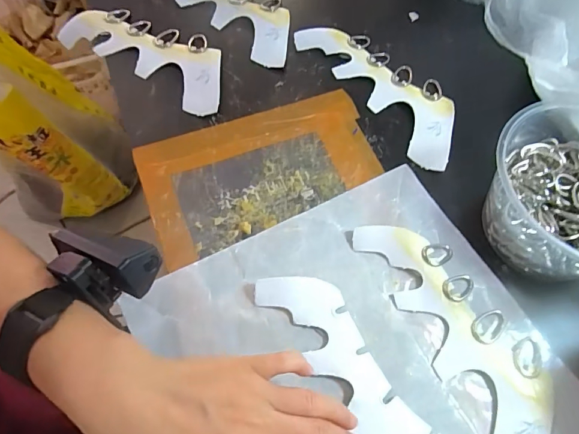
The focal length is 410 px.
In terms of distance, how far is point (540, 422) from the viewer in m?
0.282

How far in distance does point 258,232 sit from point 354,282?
0.091 meters

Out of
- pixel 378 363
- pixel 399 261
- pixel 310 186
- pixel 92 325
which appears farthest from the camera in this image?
pixel 310 186

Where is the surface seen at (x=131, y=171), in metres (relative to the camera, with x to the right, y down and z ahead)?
(-0.431, -0.124, 1.167)

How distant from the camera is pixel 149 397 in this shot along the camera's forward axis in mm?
230

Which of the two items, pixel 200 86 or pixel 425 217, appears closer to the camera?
pixel 425 217

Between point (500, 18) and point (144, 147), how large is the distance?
0.382 metres

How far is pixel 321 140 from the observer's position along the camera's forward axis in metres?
0.404

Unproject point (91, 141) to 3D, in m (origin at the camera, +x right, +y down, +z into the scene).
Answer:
(-0.492, -0.188, 1.067)

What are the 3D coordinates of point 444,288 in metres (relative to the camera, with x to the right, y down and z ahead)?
(0.127, 0.059, 0.331)

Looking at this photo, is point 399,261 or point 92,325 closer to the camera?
point 92,325

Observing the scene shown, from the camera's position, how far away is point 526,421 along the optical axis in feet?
0.926

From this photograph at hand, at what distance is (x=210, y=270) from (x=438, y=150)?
239 mm

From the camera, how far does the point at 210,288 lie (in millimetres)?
329

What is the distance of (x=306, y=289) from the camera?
32.4 cm

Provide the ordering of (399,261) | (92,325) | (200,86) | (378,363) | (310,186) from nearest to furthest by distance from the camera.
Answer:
(92,325) → (378,363) → (399,261) → (310,186) → (200,86)

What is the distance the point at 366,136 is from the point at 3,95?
613mm

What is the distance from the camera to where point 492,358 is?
30.3 cm

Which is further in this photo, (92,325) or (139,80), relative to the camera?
(139,80)

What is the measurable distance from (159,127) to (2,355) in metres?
0.240

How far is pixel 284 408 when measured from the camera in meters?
0.246

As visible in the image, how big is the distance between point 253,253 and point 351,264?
0.082m

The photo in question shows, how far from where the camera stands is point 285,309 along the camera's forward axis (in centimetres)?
32.0
